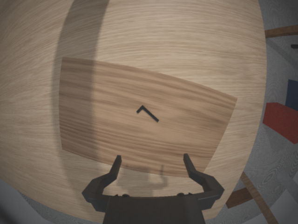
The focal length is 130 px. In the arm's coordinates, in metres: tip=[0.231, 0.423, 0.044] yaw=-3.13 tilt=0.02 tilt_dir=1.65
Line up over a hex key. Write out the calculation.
Hex key: at (147, 112)
Going straight down, the gripper lands at: (151, 118)
Error right in the picture ≈ -0.007 m
Error up in the picture ≈ 0.013 m
Picture right, in the arm's axes = (cos(yaw), sin(yaw)) = (cos(-3.13), sin(-3.13)) = (-1.000, -0.012)
Picture up, in the arm's axes = (-sin(yaw), cos(yaw)) = (0.012, -1.000)
Move = error right × picture right + error up × picture up = -0.007 × (-1.000, -0.012) + 0.013 × (0.012, -1.000) = (0.007, -0.013) m
New position = tip + move = (0.231, 0.423) + (0.007, -0.013) = (0.238, 0.410) m
Length of the move = √(0.007² + (-0.013)²) = 0.015 m
Lined up before the move (within 0.02 m)? 0.015 < 0.02, so yes
